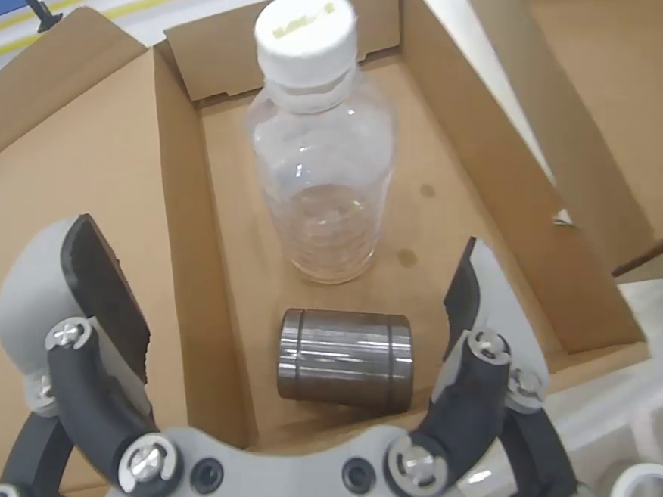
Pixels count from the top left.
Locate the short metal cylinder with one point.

343,361

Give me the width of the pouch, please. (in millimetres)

Not in frame.

